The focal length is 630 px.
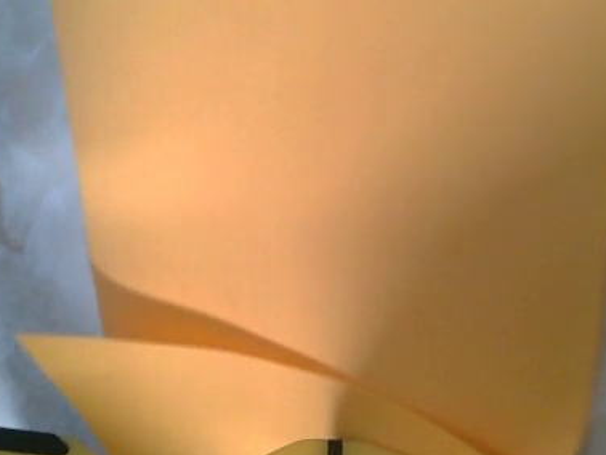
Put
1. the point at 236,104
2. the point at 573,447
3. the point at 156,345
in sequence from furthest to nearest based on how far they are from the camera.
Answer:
the point at 156,345 > the point at 236,104 > the point at 573,447

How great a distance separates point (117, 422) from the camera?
12.7 centimetres

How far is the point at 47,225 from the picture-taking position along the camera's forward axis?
5.88 inches

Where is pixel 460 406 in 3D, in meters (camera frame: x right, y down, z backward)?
(0.019, 0.022, -0.076)

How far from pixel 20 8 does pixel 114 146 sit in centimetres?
4.2

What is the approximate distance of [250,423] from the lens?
0.337ft

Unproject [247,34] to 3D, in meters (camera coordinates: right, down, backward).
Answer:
(-0.008, -0.026, -0.087)

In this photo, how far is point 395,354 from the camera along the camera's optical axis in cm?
8.2

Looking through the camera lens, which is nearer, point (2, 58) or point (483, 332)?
point (483, 332)

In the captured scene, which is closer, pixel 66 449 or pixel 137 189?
pixel 137 189

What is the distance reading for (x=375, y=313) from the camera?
0.271 ft

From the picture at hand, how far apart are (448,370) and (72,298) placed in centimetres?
10.2

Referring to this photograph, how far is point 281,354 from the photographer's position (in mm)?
97

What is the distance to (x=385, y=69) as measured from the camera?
7.3cm

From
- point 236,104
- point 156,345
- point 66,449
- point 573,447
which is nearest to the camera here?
point 573,447

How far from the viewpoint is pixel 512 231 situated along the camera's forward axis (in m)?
0.07

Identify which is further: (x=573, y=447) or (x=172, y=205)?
(x=172, y=205)

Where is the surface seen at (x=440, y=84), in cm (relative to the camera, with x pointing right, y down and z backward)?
(1.5, -1.6, -6.8)

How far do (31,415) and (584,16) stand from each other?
18.6cm

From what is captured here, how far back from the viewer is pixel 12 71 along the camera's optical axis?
143 millimetres

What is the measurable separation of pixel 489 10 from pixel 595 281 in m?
0.03

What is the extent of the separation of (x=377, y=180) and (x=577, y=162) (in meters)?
0.03
